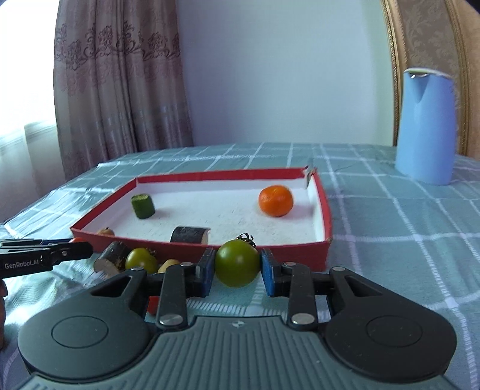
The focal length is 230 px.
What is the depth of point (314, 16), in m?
0.78
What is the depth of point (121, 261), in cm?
19.6
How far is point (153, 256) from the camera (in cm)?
20.3
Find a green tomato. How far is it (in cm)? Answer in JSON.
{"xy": [237, 263], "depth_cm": 12.3}
